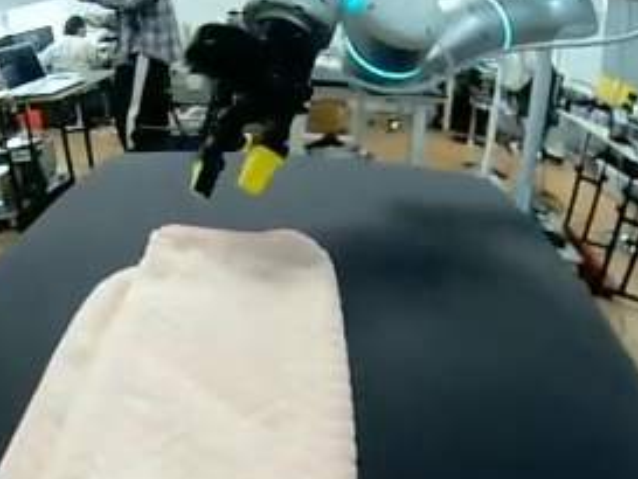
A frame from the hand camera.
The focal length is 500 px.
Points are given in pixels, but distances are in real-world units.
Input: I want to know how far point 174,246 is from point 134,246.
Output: 10.1 cm.
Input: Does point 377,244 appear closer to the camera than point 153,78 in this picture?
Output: Yes.
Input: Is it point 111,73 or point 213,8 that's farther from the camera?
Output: Point 213,8.
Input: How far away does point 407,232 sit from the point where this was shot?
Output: 58.4 cm.
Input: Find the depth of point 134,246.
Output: 49.4 cm.
